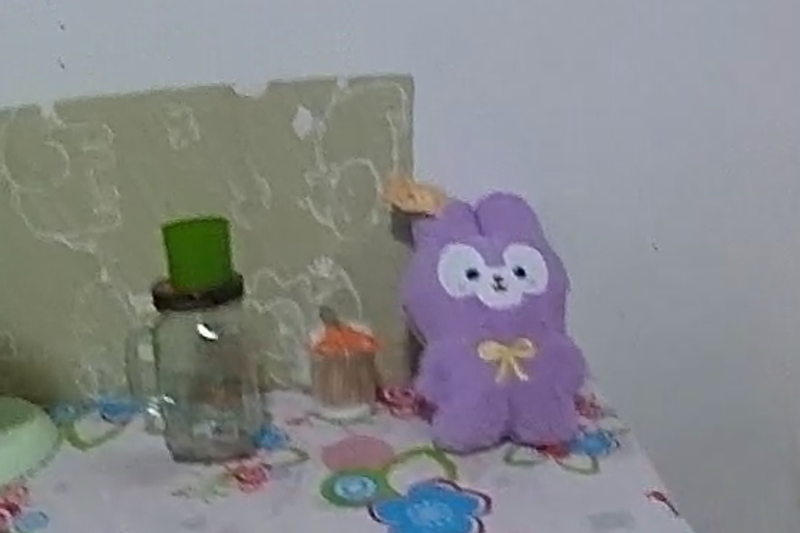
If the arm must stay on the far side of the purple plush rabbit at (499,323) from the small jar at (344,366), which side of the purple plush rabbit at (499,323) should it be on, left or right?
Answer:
right
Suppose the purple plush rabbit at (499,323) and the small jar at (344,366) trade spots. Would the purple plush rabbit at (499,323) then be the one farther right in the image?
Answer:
no
